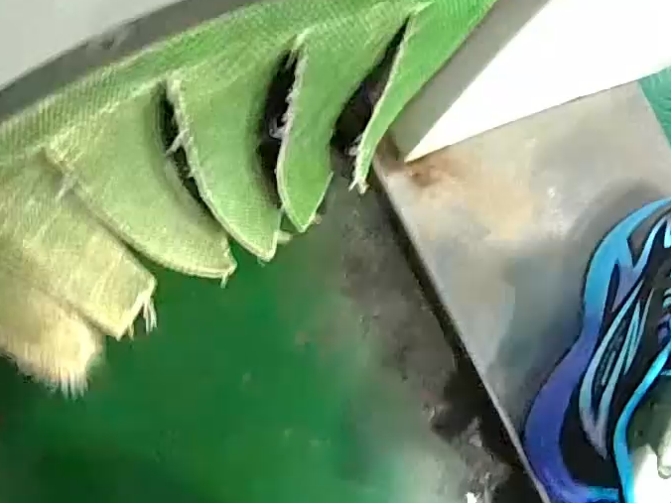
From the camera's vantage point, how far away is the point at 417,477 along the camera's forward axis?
384 mm

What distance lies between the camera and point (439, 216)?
39.8 centimetres

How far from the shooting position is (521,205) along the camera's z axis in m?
0.406

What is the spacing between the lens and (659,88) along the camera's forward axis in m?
1.281

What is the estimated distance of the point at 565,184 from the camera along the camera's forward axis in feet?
1.365

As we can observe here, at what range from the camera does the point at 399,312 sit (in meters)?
0.399

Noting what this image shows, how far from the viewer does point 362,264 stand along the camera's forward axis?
0.400m

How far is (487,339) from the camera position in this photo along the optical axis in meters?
0.386

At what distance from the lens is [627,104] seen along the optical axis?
44.6 centimetres
